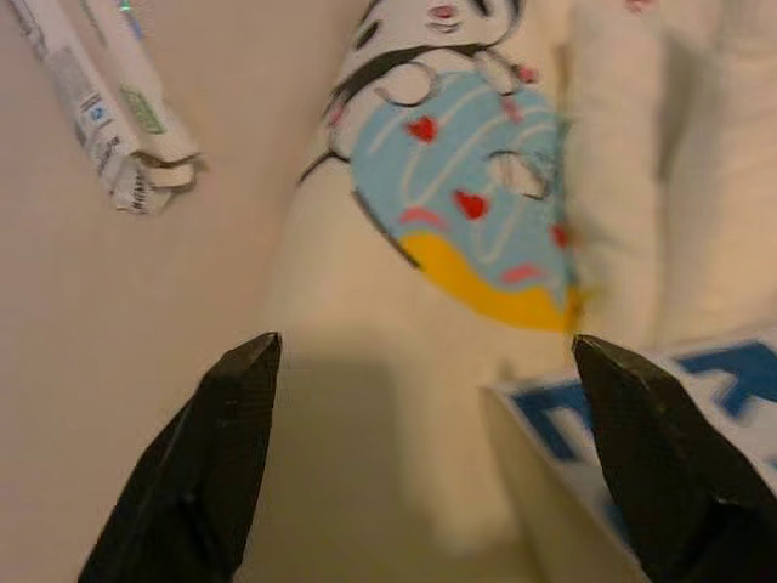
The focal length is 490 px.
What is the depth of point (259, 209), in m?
0.202
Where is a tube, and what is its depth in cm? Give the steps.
Pixel: (103, 109)
Endpoints: (67, 113), (154, 67)
Size in pixels = √((154 − 67)² + (113 − 67)²) = 98 px
True size ≈ 4.1 cm
Depth = focal length × true size ÷ size in pixels = 490 × 4.1 ÷ 98 = 20.5 cm
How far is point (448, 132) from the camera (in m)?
0.186
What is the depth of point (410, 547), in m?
0.120
